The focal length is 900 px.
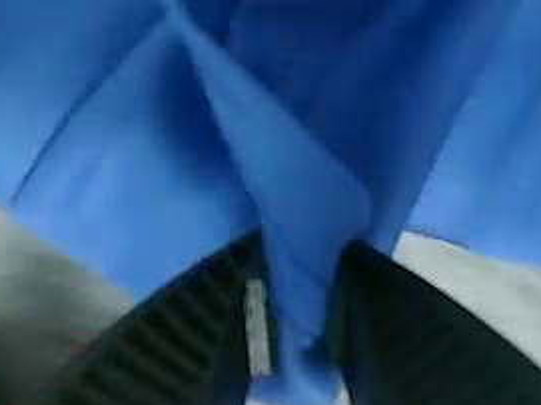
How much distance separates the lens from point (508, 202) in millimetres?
193

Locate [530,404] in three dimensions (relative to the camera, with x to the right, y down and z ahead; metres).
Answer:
(0.027, 0.021, 0.093)

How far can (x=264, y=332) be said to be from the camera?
0.402ft

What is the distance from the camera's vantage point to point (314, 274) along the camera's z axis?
4.94 inches

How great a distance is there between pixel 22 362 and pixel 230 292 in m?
0.14

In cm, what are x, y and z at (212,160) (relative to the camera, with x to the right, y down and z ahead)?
(-1.2, -0.9, 18.8)

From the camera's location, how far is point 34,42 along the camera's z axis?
0.612 feet

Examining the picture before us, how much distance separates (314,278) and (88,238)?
8.6 centimetres

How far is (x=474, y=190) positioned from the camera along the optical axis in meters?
0.19

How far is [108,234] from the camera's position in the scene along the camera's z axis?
197 millimetres

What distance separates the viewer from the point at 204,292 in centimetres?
12.0

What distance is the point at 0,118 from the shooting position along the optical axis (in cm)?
19.1

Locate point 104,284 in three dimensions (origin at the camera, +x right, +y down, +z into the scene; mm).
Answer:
(-41, 20, 234)

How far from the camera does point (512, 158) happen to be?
0.620ft
